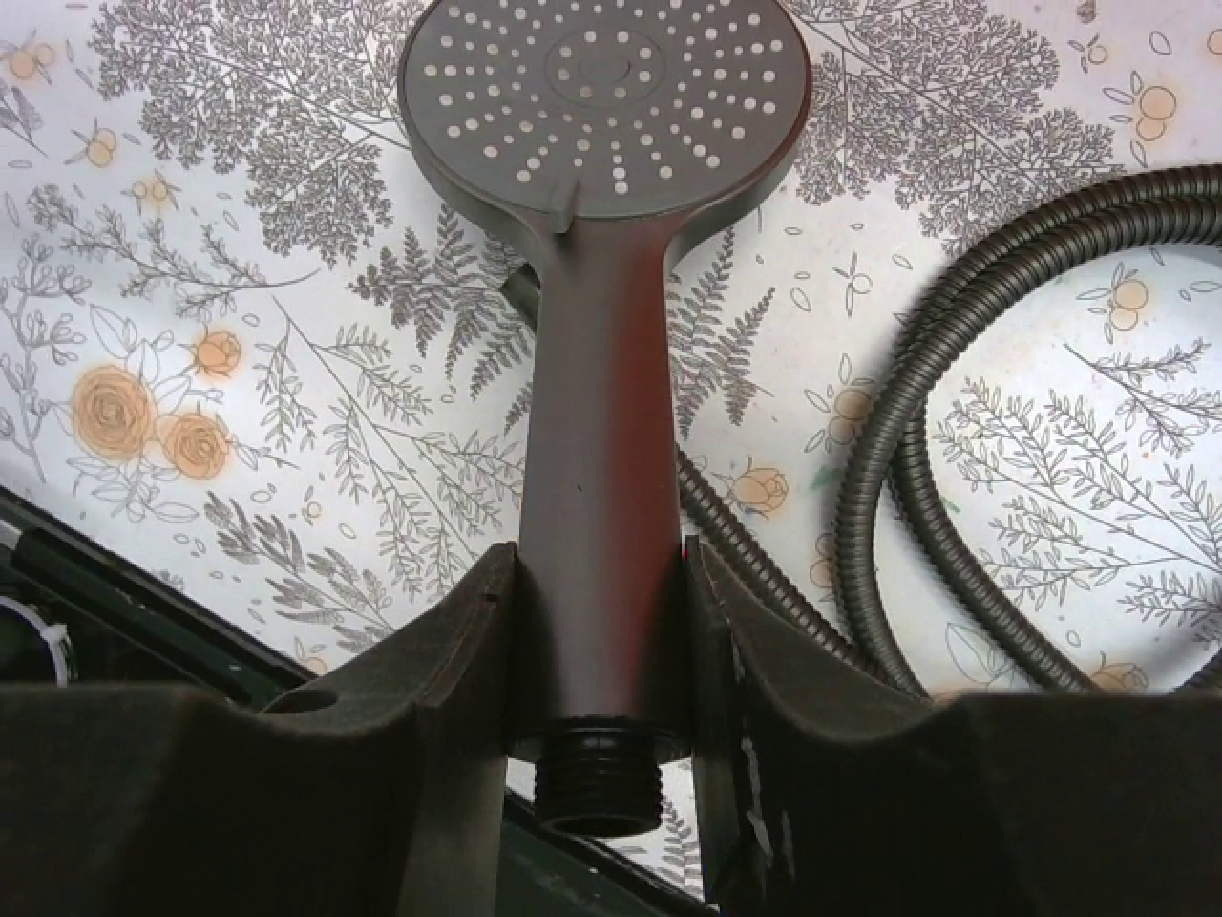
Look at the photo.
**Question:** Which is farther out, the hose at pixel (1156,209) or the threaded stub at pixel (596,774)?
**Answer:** The hose.

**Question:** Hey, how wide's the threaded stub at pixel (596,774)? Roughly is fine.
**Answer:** Around 2 centimeters.

